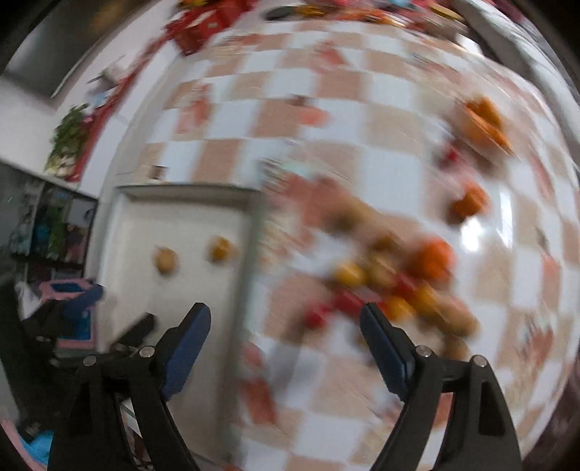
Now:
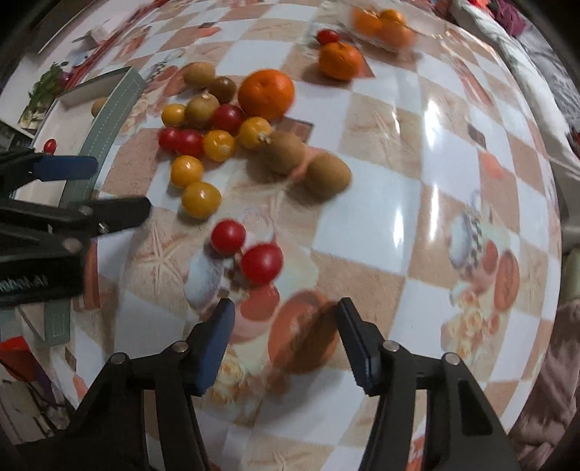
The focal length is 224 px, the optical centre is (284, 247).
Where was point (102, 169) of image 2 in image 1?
[249, 309]
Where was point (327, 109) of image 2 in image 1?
[463, 257]
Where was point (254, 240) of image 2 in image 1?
hidden
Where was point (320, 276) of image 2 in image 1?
hidden
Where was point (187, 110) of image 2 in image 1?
[369, 278]
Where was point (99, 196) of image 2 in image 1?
[256, 337]
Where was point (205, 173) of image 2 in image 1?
hidden
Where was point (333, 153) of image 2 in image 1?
[466, 300]
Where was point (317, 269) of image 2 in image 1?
hidden
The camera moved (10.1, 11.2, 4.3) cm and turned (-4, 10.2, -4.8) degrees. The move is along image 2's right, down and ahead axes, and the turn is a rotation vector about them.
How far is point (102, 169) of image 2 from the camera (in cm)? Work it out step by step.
In image 1: (249, 309)
Lens distortion: too large to triangulate
Depth by eye ≈ 14.8 cm
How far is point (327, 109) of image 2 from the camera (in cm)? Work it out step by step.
In image 1: (463, 257)
Lens distortion: too large to triangulate
Depth by eye ≈ 14.0 cm
